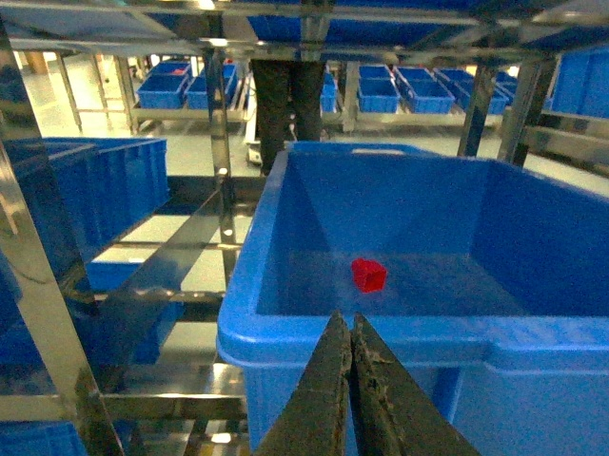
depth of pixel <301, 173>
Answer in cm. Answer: The camera is 60.2 centimetres from pixel <301, 173>.
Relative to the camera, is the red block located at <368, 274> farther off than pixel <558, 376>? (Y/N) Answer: Y
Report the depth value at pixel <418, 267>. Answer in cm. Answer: Close to 60.5 centimetres.
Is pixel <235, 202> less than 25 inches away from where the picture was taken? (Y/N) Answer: N
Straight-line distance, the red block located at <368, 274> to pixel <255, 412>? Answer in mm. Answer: Just about 351 millimetres.
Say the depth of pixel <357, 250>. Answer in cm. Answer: Close to 64.8 centimetres.
